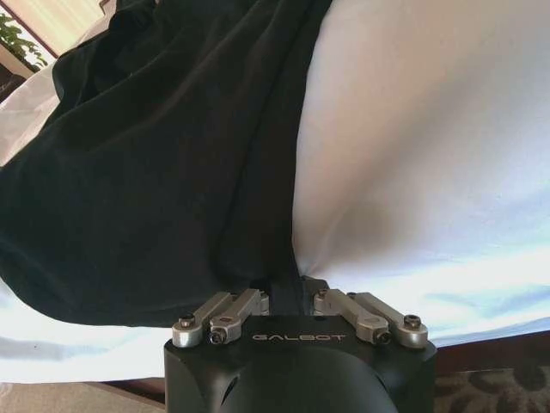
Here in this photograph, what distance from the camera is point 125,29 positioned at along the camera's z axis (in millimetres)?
354

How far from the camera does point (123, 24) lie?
35.3cm

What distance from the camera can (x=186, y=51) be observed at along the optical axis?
0.276m

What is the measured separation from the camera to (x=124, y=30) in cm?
35.3
